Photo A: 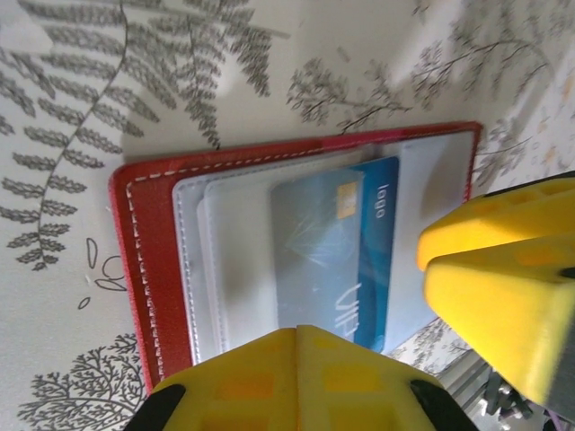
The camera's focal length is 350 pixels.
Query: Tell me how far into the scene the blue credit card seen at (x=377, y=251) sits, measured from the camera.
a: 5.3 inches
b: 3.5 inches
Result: a
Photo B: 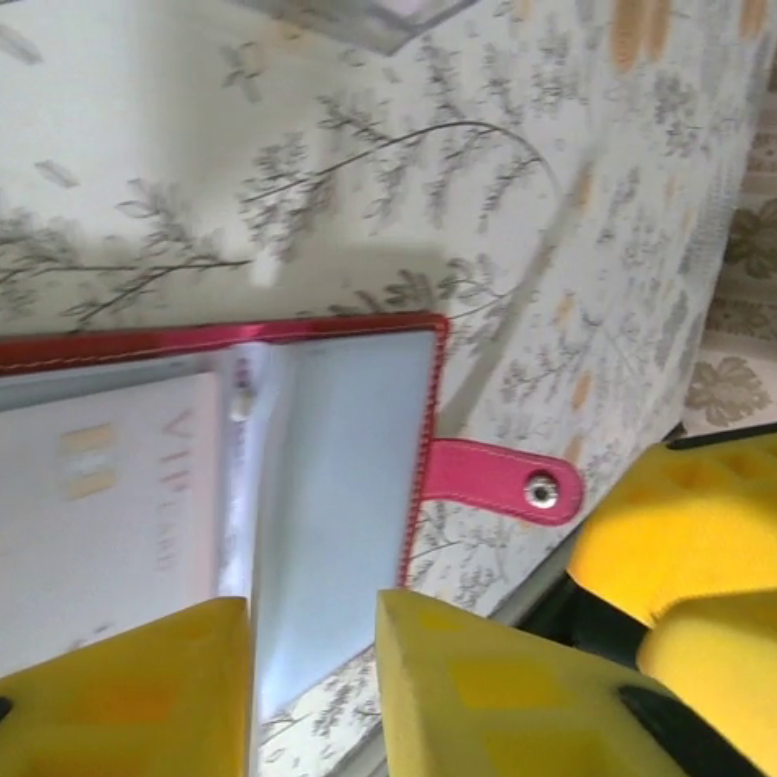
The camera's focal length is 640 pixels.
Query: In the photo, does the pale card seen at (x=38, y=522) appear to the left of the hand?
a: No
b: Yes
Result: b
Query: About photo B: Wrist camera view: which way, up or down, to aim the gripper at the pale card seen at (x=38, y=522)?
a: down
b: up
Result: b
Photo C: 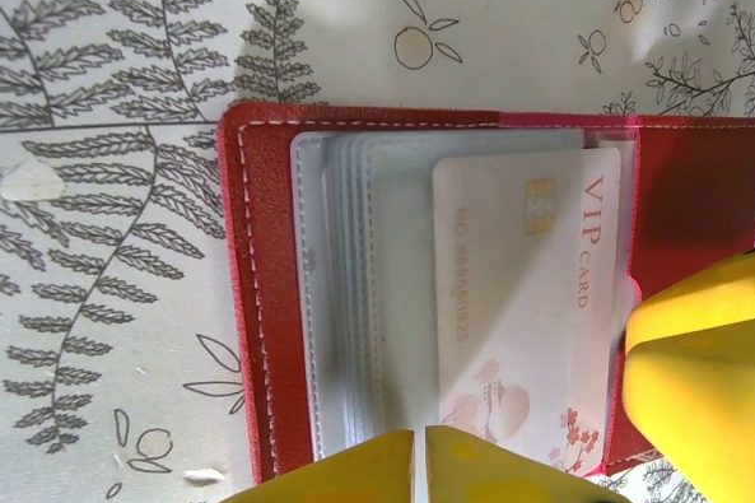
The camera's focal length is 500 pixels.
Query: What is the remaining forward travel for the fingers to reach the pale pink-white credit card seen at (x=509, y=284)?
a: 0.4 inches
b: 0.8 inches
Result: b
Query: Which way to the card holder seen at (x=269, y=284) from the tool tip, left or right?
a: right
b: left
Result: b
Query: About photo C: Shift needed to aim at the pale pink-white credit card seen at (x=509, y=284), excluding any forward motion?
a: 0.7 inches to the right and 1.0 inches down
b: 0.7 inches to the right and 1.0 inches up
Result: b
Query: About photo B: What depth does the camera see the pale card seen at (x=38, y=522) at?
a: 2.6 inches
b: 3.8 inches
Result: b
